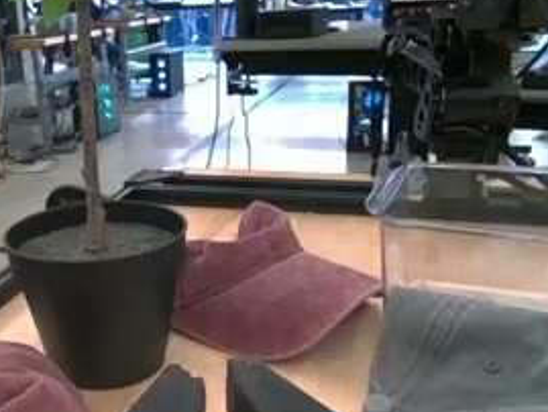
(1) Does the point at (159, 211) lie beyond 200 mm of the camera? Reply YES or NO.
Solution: YES
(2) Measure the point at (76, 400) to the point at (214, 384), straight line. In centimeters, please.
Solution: 12 cm
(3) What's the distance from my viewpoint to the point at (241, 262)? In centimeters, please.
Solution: 49 cm
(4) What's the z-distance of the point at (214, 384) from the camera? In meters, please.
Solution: 0.43 m
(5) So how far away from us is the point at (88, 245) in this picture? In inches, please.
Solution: 16 in
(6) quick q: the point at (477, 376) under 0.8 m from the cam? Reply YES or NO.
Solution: YES
